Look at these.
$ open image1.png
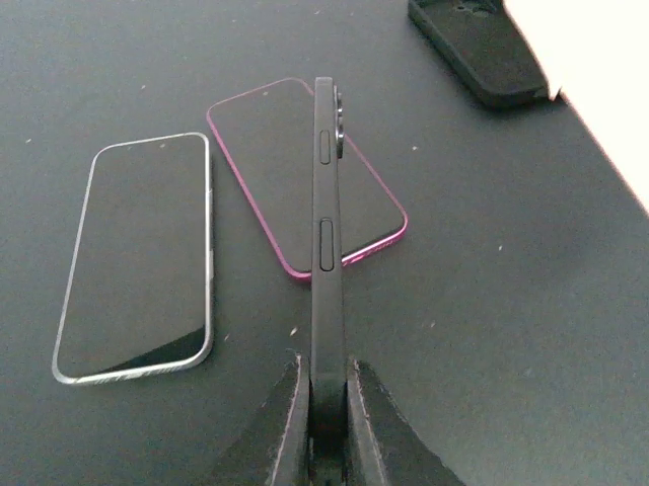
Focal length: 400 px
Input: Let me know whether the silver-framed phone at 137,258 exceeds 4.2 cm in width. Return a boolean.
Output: true
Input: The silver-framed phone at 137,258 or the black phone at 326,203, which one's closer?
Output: the black phone
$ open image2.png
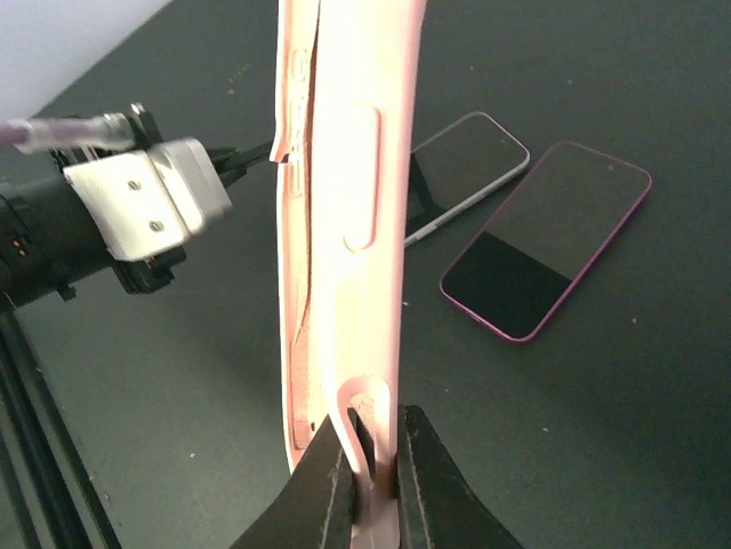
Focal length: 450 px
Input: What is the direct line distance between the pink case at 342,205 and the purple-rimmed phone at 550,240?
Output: 26.2 cm
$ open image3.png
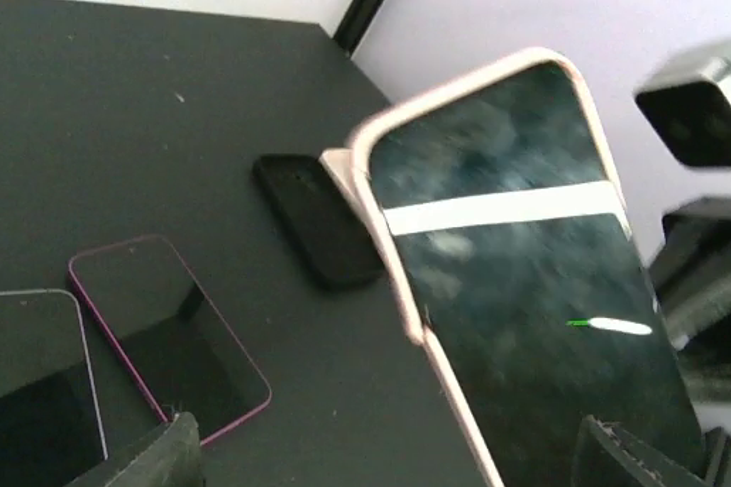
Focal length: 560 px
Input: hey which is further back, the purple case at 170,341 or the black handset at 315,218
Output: the black handset
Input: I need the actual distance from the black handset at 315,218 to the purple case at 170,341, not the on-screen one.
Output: 19.7 cm
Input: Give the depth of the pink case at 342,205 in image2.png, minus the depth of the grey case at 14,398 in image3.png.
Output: -22.6 cm
